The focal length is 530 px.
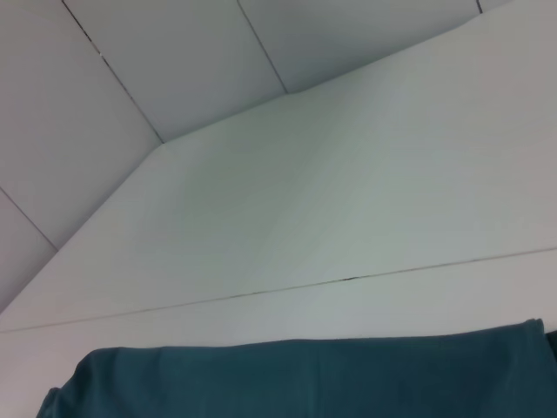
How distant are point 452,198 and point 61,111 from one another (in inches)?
34.60

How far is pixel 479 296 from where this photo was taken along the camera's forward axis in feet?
1.316

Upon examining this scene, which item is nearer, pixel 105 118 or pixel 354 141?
pixel 354 141

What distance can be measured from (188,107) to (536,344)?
3.286ft

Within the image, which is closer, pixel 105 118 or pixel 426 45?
pixel 426 45

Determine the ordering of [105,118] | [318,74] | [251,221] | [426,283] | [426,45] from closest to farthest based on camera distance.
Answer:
[426,283], [251,221], [426,45], [318,74], [105,118]

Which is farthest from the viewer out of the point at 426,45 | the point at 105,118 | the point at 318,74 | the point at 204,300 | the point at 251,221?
the point at 105,118

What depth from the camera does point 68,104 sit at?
44.01 inches

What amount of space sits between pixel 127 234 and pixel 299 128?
348 millimetres

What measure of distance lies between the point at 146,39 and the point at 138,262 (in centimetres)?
55.7

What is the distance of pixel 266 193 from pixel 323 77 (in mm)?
383

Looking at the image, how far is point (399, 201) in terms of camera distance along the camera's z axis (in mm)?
561

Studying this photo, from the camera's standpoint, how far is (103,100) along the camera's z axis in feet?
3.894

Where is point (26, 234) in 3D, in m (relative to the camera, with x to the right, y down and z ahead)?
(-0.493, 0.045, 1.020)

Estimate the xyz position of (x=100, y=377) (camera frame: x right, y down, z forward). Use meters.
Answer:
(-0.191, 0.173, 0.554)

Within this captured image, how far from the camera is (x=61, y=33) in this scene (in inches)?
44.03

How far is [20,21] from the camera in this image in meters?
1.050

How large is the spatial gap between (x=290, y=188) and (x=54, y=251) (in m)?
0.587

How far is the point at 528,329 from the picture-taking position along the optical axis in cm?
34.7

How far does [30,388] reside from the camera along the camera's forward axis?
0.650 meters

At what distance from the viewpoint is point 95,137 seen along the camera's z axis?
116.3cm

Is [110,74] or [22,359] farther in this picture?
[110,74]

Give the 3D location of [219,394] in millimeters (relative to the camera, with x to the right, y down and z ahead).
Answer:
(-56, 161, 464)
